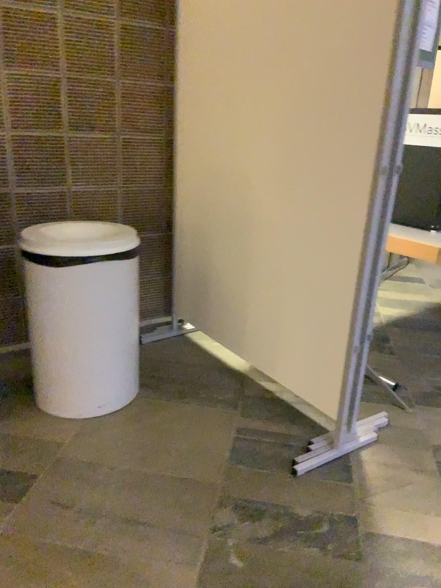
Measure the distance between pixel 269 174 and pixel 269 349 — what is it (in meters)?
0.72

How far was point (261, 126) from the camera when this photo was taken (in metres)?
1.88

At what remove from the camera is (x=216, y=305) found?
92.6 inches

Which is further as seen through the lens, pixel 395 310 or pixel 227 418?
pixel 395 310

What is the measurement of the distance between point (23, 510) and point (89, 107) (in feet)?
5.63

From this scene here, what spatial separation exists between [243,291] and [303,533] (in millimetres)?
998

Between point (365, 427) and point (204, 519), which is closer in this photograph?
point (204, 519)

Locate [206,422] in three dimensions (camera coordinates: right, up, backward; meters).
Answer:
(-0.05, -0.55, -2.01)

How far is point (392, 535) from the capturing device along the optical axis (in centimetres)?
149

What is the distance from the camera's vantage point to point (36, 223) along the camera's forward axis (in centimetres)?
231

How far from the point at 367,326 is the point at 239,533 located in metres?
0.84

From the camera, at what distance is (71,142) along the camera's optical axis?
2.30 metres

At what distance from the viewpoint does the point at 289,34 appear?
1.69 meters

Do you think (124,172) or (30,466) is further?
(124,172)

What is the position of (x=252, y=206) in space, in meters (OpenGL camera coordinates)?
(0.14, 0.33, -2.01)

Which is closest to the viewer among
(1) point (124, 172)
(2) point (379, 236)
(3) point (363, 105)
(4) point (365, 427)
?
(3) point (363, 105)

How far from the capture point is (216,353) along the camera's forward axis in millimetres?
2551

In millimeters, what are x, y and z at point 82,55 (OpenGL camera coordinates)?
(-618, 1049, -2211)

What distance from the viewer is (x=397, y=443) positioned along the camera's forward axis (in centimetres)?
190

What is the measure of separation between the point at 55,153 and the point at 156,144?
52 cm

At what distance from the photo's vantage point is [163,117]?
2.52 metres

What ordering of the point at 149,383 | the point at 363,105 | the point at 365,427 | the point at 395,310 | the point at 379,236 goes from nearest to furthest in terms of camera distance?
the point at 363,105, the point at 379,236, the point at 365,427, the point at 149,383, the point at 395,310

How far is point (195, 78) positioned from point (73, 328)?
124cm
